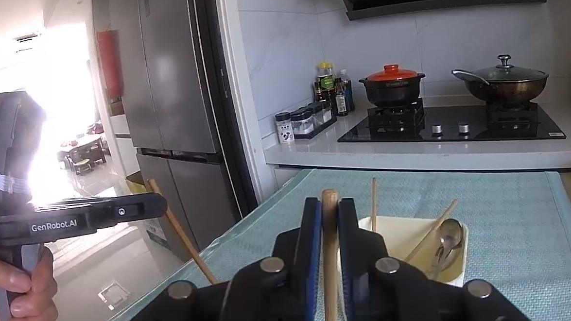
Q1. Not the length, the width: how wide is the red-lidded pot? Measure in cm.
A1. 20.2 cm

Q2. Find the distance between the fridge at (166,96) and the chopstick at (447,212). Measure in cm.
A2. 119.3 cm

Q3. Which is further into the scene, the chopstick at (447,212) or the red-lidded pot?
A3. the red-lidded pot

